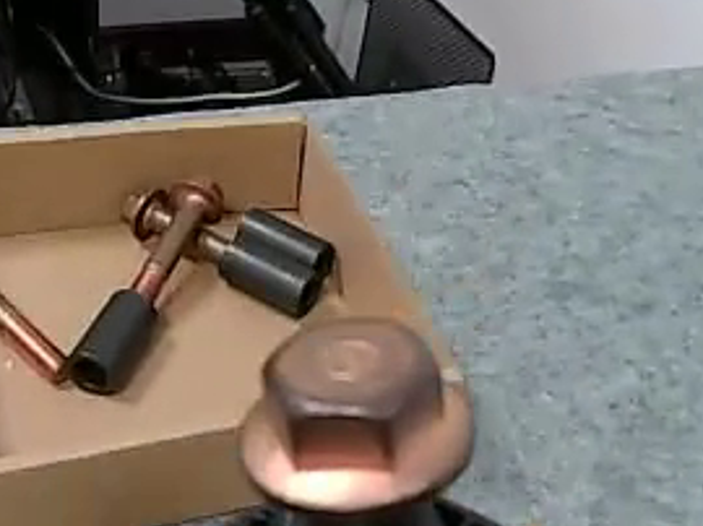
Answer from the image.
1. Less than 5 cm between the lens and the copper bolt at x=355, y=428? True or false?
False.
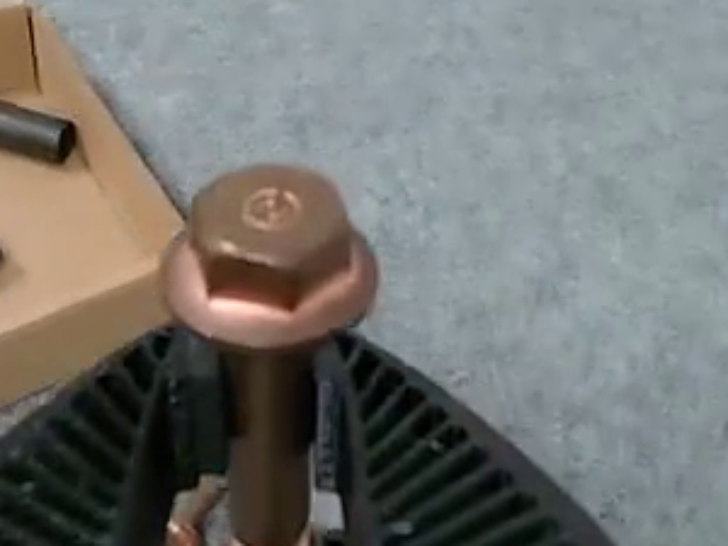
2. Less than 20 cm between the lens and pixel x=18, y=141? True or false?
False.
